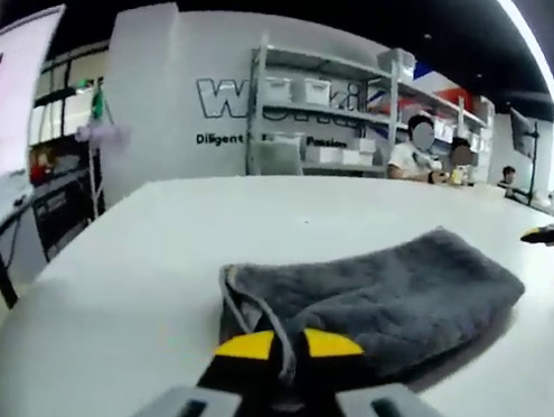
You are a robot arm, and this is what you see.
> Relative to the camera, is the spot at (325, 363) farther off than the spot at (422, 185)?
No.
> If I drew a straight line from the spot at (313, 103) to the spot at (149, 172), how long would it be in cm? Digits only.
179.6
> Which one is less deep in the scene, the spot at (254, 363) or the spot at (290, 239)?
spot at (254, 363)
